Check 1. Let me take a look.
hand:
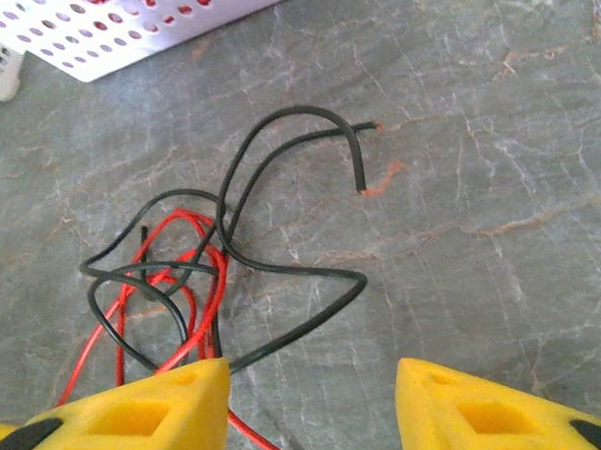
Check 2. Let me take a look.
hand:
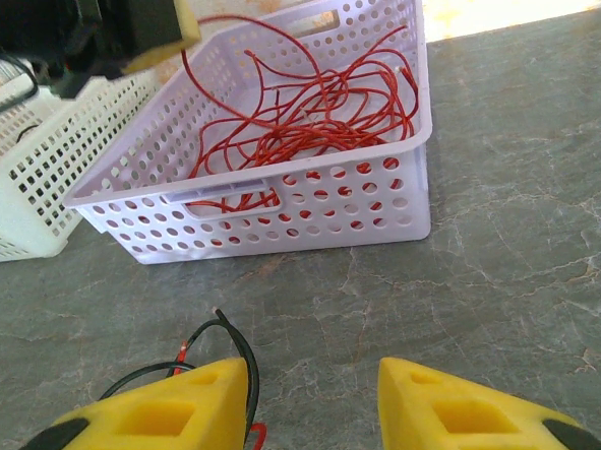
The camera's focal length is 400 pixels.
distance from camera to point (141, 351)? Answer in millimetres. ~269 millimeters
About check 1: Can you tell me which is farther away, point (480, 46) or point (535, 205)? point (480, 46)
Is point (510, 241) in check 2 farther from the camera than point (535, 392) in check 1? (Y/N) Y
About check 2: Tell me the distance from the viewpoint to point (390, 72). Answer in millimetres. ~403 millimeters
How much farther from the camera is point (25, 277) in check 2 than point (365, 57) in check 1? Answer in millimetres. 193 millimeters
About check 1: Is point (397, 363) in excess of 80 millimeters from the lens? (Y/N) Y
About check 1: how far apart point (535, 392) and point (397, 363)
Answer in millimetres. ~44 millimeters
